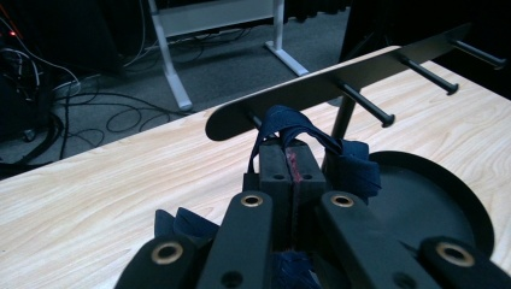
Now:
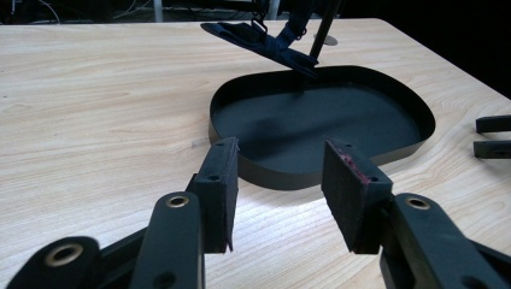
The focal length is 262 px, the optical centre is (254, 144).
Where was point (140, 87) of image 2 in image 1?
[141, 236]
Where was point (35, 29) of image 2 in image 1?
[35, 175]
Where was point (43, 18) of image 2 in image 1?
[65, 80]
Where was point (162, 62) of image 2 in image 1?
[162, 188]
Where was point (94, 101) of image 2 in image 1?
[95, 272]
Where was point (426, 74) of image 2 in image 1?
[465, 120]
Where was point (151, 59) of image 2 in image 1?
[150, 188]
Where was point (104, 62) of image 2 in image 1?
[103, 205]
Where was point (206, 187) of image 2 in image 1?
on the gripper
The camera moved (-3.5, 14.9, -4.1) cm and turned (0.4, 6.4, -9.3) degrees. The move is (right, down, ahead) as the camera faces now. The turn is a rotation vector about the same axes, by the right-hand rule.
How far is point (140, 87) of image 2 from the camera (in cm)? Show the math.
Same point in image 1: (141, 236)
Lens distortion: small
Corrected for the turn = (141, 236) rotated by (-0.4, -6.4, 9.3) degrees = (89, 221)
Shift in y = 221 - 87 = 134 px
Pixels from centre = 221 - 144 = 77 px
Depth = (focal length · move down - pixels from centre · move ahead) / shift = (262 · 14.9 - 77 · (-4.1)) / 134 = (3903.8 - (-315.7)) / 134 = 4219.5 / 134 = 31.5 cm
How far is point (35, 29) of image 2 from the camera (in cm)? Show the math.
Same point in image 1: (35, 175)
Lens distortion: small
Corrected for the turn = (35, 175) rotated by (-0.4, -6.4, 9.3) degrees = (-23, 138)
Shift in y = 138 - 29 = 109 px
Pixels from centre = 138 - 144 = -6 px
Depth = (focal length · move down - pixels from centre · move ahead) / shift = (262 · 14.9 - (-6) · (-4.1)) / 109 = (3903.8 - 24.6) / 109 = 3879.2 / 109 = 35.6 cm
